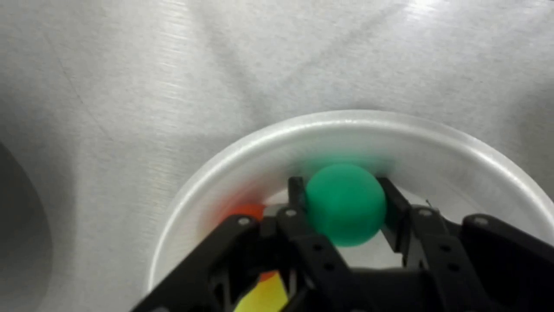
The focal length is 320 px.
the green ball at (345, 205) depth (from camera): 0.141 m
the point at (484, 40) depth from viewpoint: 0.153 m
the point at (272, 55) camera distance: 0.165 m
the point at (32, 285) depth (from camera): 0.217 m
the point at (194, 151) observed depth: 0.182 m
the point at (351, 285) camera distance: 0.079 m
distance camera to the point at (19, 250): 0.211 m
